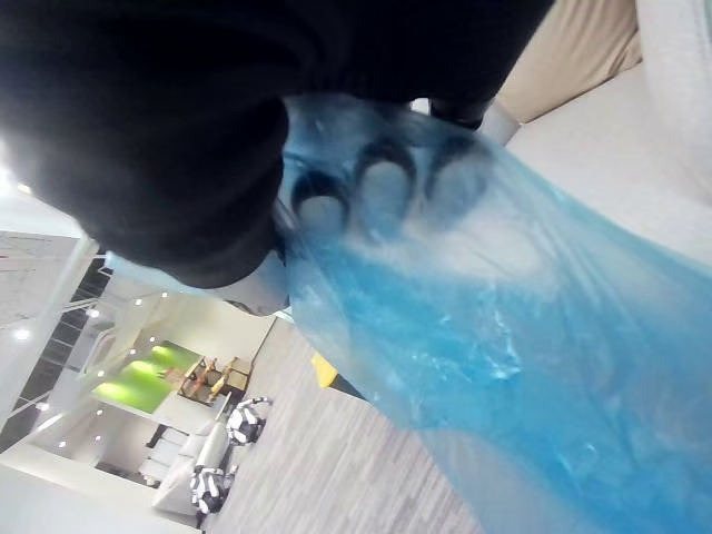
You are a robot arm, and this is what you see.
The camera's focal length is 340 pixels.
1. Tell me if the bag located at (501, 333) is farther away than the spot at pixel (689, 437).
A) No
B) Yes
A) No
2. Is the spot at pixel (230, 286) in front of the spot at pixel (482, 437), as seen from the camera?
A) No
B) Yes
B) Yes
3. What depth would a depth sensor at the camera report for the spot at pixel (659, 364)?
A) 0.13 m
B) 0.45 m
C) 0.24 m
A) 0.13 m
